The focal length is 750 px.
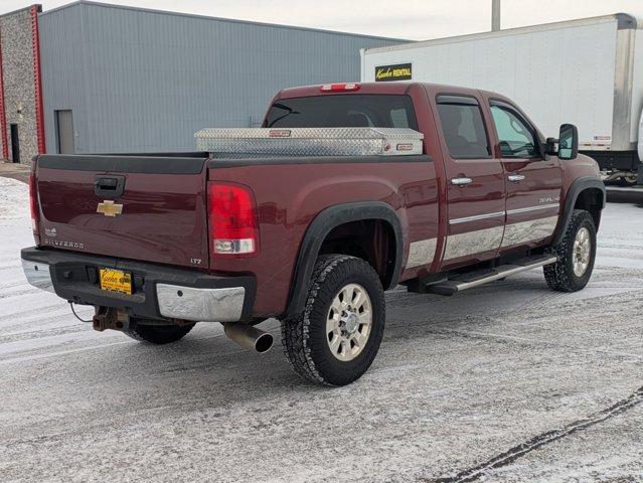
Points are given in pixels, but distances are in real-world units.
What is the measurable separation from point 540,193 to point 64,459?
15.0 ft

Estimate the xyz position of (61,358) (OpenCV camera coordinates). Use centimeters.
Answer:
(-188, 85, 546)

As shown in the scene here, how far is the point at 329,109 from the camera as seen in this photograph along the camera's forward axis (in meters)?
6.10

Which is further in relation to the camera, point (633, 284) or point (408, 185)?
point (633, 284)

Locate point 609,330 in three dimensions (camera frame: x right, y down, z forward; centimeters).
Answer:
(228, 71, 599)

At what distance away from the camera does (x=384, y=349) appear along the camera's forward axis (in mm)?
5566

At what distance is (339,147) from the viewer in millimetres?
5164

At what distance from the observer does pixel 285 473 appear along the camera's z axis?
3.54 meters

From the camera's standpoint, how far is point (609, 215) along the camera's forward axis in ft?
44.4

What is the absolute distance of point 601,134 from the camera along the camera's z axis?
46.7 ft

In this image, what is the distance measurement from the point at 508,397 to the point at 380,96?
2505 millimetres

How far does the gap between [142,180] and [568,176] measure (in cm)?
437

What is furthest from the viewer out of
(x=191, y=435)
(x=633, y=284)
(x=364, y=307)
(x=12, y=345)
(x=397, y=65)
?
(x=397, y=65)

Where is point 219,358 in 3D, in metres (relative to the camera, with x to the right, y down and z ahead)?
(-0.73, 0.84, 5.41)

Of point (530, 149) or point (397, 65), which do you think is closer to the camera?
point (530, 149)

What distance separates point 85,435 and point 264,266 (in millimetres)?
1312

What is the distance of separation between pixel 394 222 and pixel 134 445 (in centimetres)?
211

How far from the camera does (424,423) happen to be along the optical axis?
412 cm

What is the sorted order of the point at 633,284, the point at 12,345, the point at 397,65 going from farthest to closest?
1. the point at 397,65
2. the point at 633,284
3. the point at 12,345

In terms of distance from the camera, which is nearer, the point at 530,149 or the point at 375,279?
the point at 375,279

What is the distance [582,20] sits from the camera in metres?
14.1

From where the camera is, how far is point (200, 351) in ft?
18.4

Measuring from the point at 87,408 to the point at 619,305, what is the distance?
187 inches
